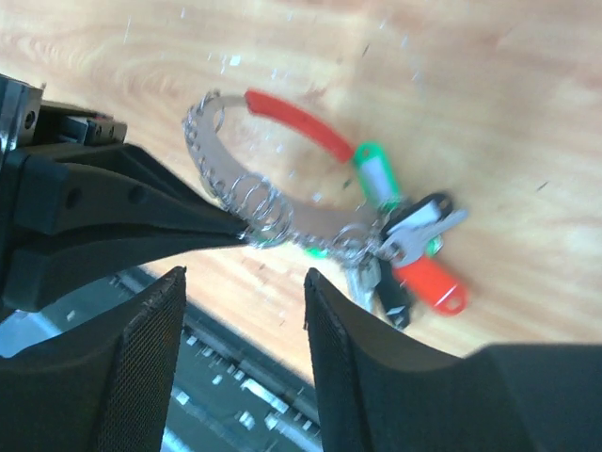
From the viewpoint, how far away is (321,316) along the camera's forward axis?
0.107 m

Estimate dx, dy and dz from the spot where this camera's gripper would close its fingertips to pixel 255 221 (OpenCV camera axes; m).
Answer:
(-0.003, -0.021, 0.059)

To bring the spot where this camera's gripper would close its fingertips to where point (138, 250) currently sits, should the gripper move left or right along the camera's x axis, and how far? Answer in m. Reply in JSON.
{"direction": "left", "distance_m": 0.046}

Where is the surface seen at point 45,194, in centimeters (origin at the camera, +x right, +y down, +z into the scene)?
(-7.6, -0.9, 11.2)

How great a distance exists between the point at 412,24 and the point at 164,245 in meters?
0.199

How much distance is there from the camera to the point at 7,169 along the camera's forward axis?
10.9cm

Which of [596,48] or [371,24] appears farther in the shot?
[371,24]

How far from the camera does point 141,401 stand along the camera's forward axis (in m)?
0.089

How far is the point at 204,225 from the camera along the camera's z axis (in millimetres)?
186

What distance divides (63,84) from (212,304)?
0.295 metres

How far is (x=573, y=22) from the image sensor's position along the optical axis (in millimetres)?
219

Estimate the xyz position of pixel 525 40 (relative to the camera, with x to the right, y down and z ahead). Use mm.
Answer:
(120, -100, 228)

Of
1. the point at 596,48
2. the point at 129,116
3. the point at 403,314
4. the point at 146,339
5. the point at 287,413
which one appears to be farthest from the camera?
the point at 129,116

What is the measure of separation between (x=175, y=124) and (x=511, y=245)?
0.273 m

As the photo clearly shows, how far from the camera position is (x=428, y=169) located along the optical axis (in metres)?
0.259

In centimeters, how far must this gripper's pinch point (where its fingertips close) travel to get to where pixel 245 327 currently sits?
20.8

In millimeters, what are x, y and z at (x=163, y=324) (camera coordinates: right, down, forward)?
(-38, 27, 107)

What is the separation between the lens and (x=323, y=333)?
3.99 inches

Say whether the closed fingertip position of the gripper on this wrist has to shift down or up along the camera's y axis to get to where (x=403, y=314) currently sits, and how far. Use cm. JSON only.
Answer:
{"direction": "down", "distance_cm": 3.9}

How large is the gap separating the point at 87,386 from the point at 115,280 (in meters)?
0.401

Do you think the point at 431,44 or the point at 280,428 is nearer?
the point at 431,44

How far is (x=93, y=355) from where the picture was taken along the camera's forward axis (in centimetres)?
6.7

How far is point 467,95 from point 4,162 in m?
0.234

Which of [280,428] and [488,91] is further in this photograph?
[280,428]

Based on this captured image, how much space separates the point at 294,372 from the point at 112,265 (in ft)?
0.690

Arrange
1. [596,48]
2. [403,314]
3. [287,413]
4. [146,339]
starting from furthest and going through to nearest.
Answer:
[287,413] > [403,314] > [596,48] > [146,339]

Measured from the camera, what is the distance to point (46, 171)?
0.365 feet
